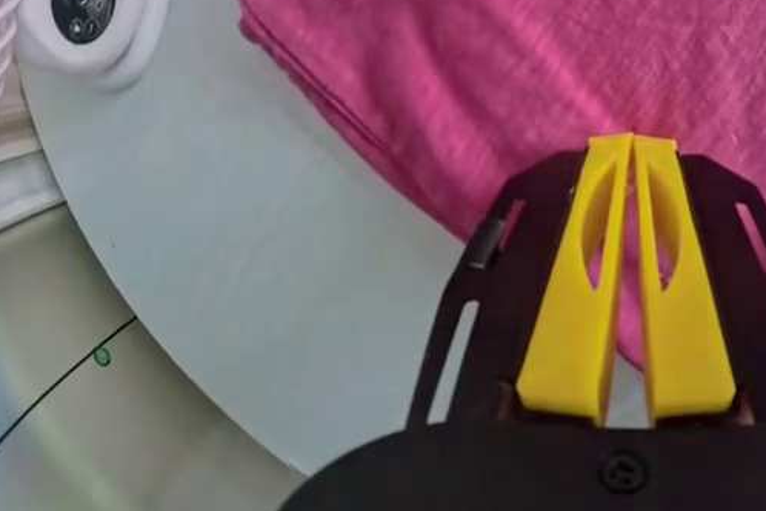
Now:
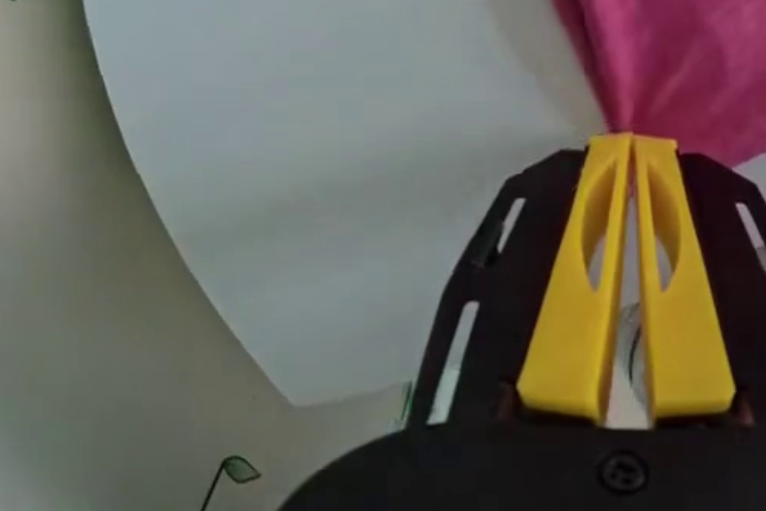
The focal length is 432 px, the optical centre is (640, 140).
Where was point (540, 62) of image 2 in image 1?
hidden
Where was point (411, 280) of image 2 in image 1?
hidden
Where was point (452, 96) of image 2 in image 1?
hidden
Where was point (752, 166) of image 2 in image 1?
hidden
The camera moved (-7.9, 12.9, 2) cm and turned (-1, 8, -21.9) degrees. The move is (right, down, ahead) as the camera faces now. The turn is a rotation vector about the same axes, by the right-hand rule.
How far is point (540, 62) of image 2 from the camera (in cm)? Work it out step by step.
Same point in image 1: hidden, so can't triangulate
Estimated depth ≈ 23.1 cm
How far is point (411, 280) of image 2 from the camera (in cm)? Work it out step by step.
Same point in image 1: hidden, so can't triangulate
Estimated depth ≈ 24.7 cm
